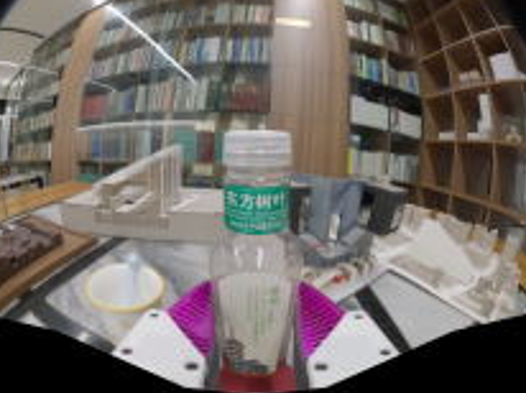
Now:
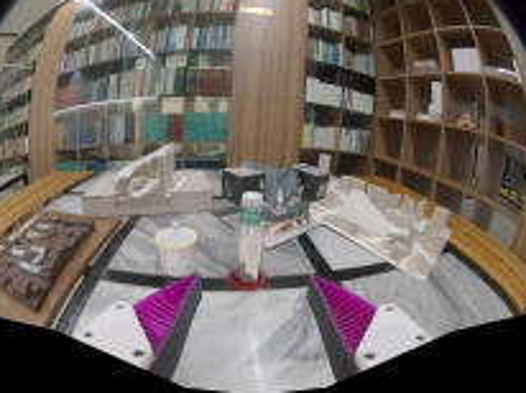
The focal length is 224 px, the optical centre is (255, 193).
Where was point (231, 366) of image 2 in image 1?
out of view
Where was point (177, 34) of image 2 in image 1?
[210, 45]
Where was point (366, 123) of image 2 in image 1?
[414, 148]
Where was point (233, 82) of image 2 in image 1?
[272, 99]
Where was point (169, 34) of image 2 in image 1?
[202, 45]
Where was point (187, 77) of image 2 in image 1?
[221, 92]
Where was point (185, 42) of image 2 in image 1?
[218, 54]
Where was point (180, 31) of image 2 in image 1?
[213, 43]
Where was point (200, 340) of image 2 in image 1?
out of view
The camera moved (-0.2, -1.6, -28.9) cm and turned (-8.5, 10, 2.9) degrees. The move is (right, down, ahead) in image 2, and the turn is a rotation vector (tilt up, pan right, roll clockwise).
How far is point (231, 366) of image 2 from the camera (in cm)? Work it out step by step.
Match in image 1: out of view, so can't triangulate
Depth ≈ 27.3 cm
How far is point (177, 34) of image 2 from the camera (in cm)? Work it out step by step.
Match in image 1: (210, 45)
Lens distortion: too large to triangulate
Depth ≈ 175.6 cm
